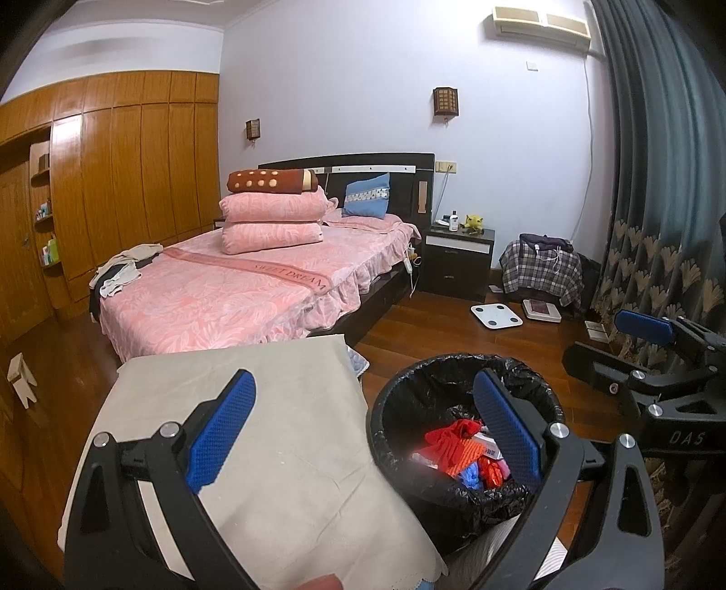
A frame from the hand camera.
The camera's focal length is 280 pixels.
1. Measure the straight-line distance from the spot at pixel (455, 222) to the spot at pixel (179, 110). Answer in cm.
approximately 341.6cm
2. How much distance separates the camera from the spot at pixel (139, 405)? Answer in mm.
approximately 403mm
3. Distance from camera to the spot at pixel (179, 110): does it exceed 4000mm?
no
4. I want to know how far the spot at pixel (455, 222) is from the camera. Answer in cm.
approximately 184.7cm
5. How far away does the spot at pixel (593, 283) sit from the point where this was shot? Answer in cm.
approximately 152.6cm
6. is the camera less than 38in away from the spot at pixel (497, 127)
no
